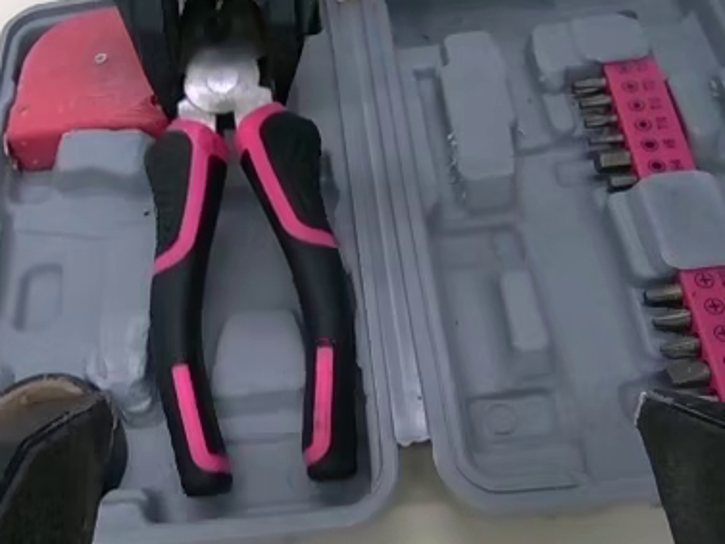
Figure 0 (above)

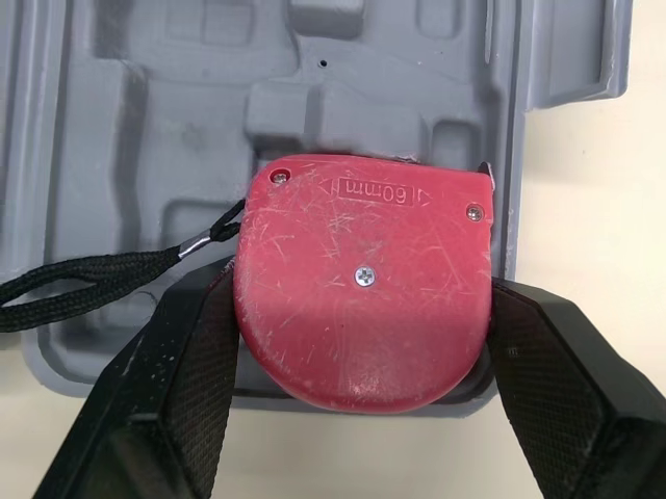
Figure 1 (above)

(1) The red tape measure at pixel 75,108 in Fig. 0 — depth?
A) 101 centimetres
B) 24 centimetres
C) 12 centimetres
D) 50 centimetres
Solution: B
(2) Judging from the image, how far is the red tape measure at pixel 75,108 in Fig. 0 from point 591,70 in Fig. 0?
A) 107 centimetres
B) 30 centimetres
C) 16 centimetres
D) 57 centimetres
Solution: C
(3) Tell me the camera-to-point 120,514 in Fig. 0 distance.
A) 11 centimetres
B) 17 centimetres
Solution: B
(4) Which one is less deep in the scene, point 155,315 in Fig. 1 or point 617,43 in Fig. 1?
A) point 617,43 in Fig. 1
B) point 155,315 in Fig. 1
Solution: B
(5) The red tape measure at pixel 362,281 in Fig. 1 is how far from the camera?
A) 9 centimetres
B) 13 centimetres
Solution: A
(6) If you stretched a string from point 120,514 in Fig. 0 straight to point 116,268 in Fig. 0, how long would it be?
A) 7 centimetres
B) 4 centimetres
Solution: A
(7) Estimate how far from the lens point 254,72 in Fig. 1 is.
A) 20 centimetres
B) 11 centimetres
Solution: B
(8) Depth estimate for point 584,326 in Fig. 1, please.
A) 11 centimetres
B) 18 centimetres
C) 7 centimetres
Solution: C
